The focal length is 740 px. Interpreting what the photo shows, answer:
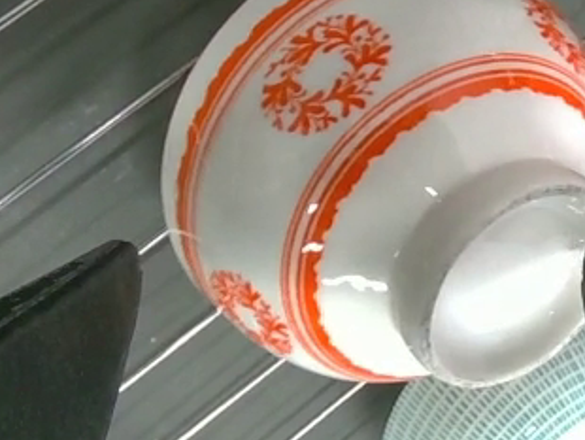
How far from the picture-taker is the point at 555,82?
0.447ft

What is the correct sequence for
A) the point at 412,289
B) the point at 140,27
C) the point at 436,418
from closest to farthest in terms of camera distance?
the point at 412,289, the point at 140,27, the point at 436,418

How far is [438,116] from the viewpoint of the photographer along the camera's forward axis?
126 mm

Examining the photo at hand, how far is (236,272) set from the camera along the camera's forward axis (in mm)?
144

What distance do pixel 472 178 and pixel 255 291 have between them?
46mm

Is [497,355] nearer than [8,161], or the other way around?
[497,355]

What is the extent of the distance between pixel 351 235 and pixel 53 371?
52mm

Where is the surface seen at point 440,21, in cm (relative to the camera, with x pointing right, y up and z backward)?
(2.7, 3.6, -13.0)

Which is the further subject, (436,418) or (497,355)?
(436,418)

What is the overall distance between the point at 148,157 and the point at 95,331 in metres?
0.073

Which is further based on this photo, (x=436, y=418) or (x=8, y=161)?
(x=436, y=418)

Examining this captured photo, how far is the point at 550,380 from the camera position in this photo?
0.716 feet

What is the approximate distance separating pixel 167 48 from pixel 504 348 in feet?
0.352

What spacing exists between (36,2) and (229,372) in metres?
0.129

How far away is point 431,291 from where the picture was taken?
0.127 meters

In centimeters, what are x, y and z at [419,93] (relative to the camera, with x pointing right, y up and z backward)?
(2.2, 2.2, -12.6)

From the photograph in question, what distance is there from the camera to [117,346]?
145mm

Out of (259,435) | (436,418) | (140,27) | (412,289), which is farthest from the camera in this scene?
(259,435)

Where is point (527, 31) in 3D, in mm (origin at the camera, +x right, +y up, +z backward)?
(45, 36, -136)

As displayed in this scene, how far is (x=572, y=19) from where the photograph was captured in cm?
22.8

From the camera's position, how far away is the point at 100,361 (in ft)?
0.447

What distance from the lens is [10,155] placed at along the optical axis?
18.4cm

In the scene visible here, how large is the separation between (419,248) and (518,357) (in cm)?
3.7
